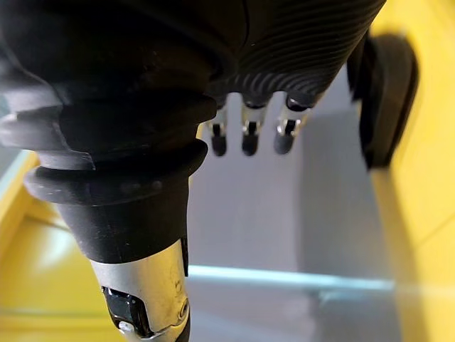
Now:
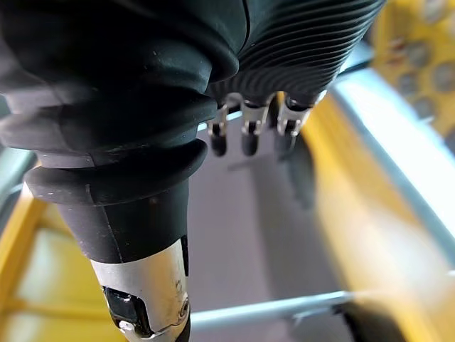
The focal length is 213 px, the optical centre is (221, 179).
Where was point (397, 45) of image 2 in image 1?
out of view
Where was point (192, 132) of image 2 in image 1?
on the gripper
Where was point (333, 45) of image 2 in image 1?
on the gripper
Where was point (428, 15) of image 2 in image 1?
out of view
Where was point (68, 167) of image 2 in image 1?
on the gripper
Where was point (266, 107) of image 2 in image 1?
on the gripper
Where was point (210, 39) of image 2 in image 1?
on the gripper
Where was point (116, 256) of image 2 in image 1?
on the gripper
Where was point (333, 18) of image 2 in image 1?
on the gripper
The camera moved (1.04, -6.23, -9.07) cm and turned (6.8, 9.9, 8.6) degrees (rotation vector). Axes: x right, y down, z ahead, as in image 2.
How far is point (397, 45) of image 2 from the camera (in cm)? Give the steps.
In image 1: out of view, so can't triangulate
Depth by eye ≈ 70.9 cm
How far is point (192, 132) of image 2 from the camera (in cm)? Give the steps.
In image 1: it moves with the camera, so can't triangulate
Depth by eye ≈ 7.0 cm
